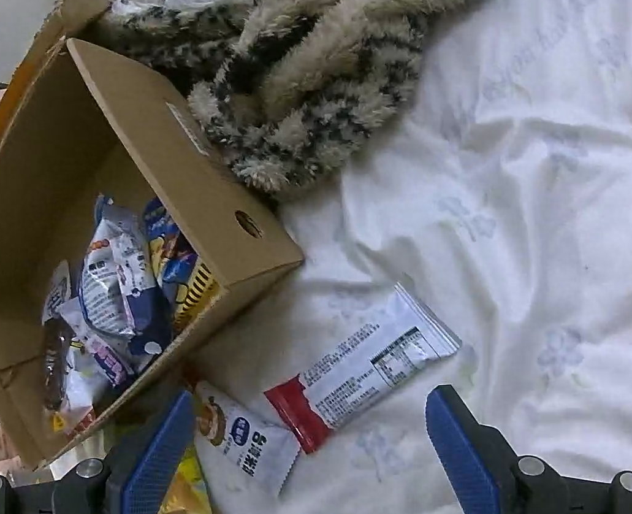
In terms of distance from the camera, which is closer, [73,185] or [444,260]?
[444,260]

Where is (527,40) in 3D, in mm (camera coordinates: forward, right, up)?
(158, 115, 121)

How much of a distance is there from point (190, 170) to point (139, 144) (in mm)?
32

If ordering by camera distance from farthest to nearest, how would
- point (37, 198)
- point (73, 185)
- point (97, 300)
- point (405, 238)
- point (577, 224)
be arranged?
point (73, 185), point (37, 198), point (97, 300), point (405, 238), point (577, 224)

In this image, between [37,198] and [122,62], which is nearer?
[122,62]

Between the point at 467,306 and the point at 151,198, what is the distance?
0.23 metres

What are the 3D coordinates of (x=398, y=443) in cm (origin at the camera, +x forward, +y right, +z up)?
(16.6, 4.1, -9.1)

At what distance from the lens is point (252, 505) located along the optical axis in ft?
0.66

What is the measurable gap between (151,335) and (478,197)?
18.3 cm

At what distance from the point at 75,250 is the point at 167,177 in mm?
209

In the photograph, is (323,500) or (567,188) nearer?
(567,188)

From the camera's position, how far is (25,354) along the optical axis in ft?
0.93

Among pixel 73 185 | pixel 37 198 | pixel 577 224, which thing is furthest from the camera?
pixel 73 185

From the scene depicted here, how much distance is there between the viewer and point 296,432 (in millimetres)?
192

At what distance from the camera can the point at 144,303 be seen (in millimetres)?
190

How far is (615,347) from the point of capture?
12.2 cm

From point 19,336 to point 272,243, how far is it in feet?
0.98

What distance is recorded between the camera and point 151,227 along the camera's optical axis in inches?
9.02

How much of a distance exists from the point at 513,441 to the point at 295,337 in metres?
0.13

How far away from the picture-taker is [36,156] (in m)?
0.21

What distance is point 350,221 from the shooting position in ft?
0.65

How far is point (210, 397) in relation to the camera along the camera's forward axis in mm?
223

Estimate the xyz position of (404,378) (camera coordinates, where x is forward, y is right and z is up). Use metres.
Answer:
(0.166, 0.041, -0.056)
